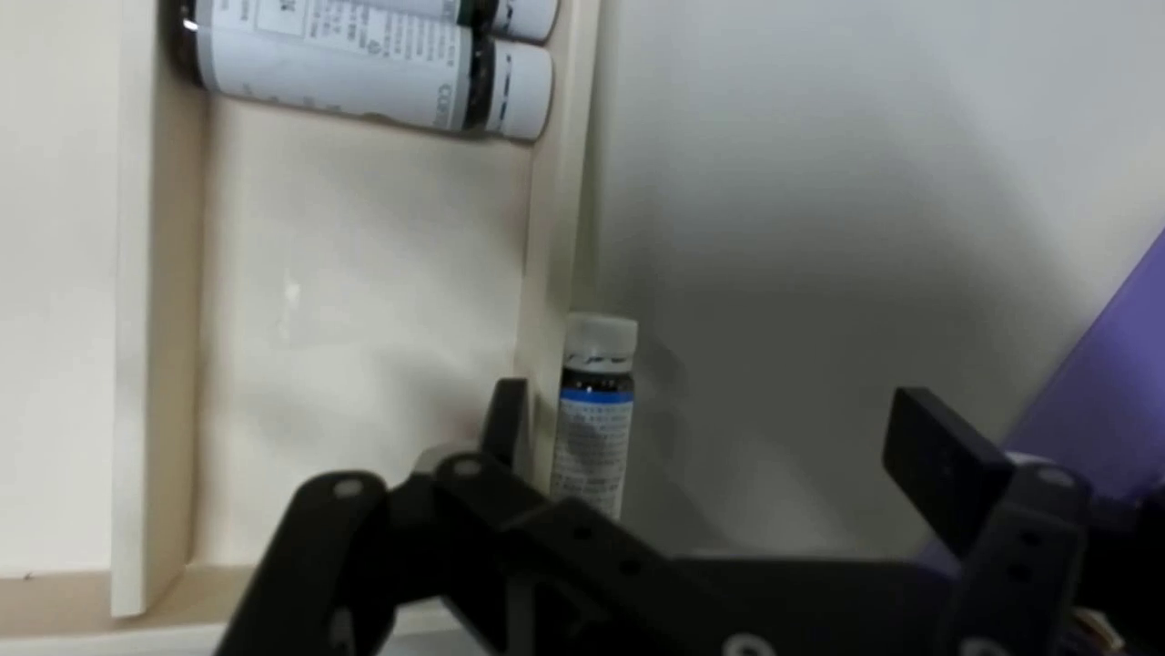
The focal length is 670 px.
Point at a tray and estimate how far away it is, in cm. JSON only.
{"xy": [556, 210], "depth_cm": 17.0}
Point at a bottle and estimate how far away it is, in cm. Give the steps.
Location: (596, 425)
Endpoints: (558, 411), (631, 419)
Size in pixels = √((631 − 558)² + (419 − 411)²) = 73 px
Real size ≈ 2.0 cm
Distance = focal length × real size / size in pixels = 670 × 2.0 / 73 = 18.4 cm
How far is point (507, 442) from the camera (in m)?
0.127
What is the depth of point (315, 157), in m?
0.168
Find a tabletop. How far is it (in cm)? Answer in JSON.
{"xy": [793, 183], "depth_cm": 20.8}
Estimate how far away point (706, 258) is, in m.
0.203
